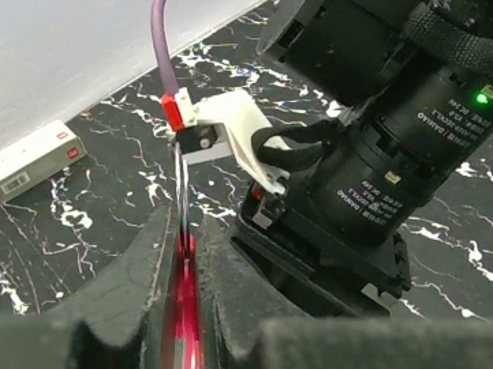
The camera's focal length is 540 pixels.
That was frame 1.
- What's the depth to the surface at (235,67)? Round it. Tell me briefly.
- Depth: 73cm.
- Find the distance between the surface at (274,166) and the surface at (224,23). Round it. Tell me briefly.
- That's roughly 59cm.
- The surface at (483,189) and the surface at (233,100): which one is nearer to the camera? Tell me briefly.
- The closer one is the surface at (233,100).
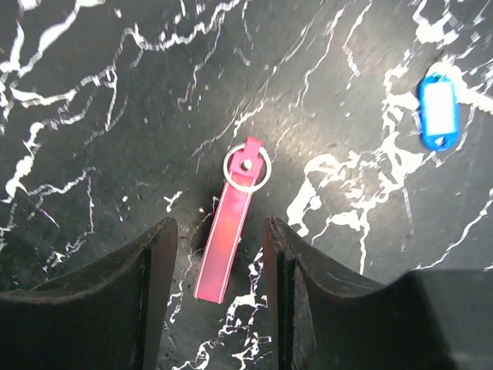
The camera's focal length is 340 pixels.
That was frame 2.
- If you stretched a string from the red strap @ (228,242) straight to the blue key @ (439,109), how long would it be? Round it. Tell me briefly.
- Best guess: 15cm.
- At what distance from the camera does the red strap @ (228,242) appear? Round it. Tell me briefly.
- Estimated at 21cm.
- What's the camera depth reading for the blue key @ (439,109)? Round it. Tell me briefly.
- The blue key @ (439,109) sits about 21cm away.
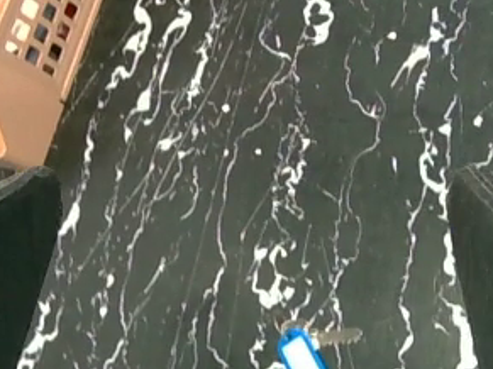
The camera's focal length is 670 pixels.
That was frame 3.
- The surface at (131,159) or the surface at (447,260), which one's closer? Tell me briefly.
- the surface at (447,260)
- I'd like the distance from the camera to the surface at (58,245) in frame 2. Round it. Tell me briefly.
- That's 22cm.
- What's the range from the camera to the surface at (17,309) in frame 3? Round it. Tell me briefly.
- I'd say 13cm.
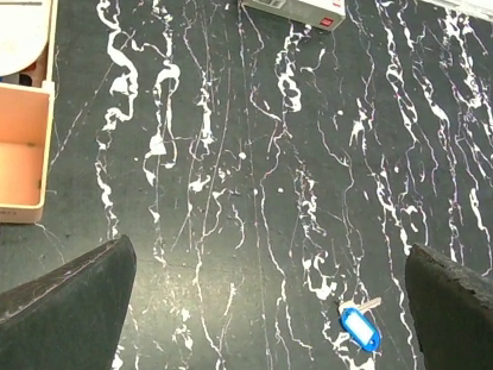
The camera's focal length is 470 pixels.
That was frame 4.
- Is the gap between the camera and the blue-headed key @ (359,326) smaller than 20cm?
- no
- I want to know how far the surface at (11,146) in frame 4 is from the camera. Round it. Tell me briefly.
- I'd estimate 36cm.
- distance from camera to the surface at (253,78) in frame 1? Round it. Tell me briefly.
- 70cm.
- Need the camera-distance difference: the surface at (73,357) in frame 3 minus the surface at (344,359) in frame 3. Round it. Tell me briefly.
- 10cm, approximately.
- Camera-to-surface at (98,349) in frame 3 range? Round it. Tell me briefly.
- 50cm from the camera.
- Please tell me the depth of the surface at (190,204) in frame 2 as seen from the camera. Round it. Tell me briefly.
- Its depth is about 22cm.
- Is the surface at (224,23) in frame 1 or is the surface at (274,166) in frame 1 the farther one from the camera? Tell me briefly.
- The more distant is the surface at (224,23) in frame 1.
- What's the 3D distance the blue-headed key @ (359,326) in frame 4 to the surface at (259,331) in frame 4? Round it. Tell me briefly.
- approx 10cm
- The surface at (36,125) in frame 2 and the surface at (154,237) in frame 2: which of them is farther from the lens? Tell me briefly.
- I think the surface at (36,125) in frame 2.
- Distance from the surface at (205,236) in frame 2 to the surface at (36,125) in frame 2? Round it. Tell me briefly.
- I get 13cm.
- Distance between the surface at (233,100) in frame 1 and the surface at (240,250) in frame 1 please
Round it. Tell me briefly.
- They're about 9cm apart.
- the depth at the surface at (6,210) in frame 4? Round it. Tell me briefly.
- The surface at (6,210) in frame 4 sits about 31cm away.
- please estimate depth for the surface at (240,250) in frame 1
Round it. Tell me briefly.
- Close to 29cm.
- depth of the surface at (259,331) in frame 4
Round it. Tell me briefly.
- Roughly 39cm.
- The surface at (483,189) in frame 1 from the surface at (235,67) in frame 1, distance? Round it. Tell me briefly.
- 37cm or so.
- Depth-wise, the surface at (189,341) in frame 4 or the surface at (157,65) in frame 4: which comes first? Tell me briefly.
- Pretty sure it's the surface at (189,341) in frame 4.
